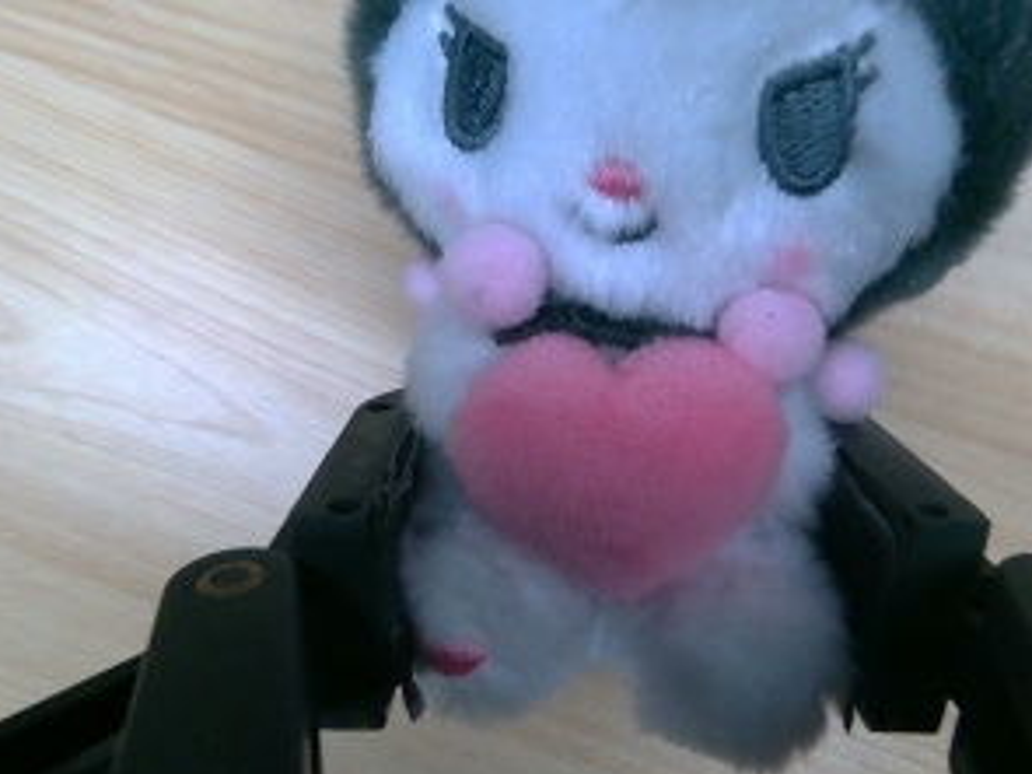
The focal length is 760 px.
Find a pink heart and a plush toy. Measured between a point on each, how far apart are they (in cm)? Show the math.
Pink heart: pixel (617, 457), depth ≈ 6.9 cm
Plush toy: pixel (683, 176), depth ≈ 6.8 cm
Difference across the image ≈ 2.6 cm
Depth difference = 6.9 - 6.8 = 0.1 cm
Straight-line distance = √(difference across the image² + depth difference²) = √(2.6² + 0.1²) = 2.6 cm
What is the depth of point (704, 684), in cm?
7.3
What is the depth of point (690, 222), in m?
0.069
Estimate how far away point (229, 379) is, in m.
0.147
